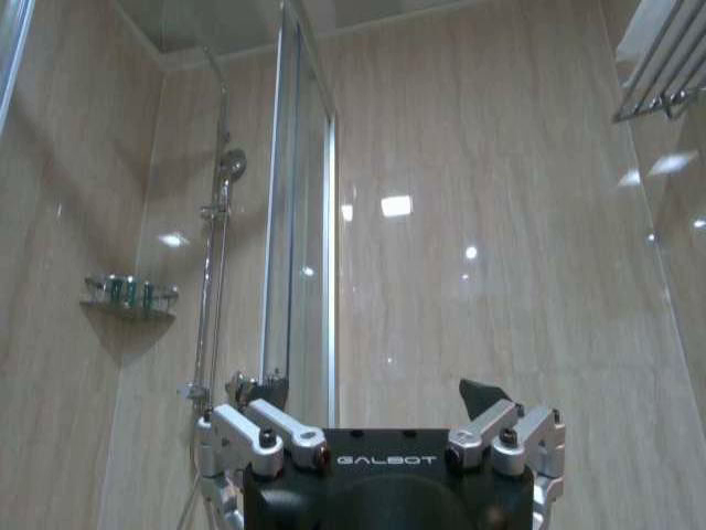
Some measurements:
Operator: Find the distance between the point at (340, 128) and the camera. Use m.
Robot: 1.47 m
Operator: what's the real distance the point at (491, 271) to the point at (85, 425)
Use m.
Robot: 1.47 m
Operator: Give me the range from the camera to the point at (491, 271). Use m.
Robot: 1.22 m
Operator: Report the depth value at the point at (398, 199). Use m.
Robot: 1.35 m
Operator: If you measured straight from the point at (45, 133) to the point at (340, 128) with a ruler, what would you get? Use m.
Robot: 1.02 m
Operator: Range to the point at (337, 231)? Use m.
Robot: 1.35 m
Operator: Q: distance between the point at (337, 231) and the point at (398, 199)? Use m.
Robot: 0.25 m
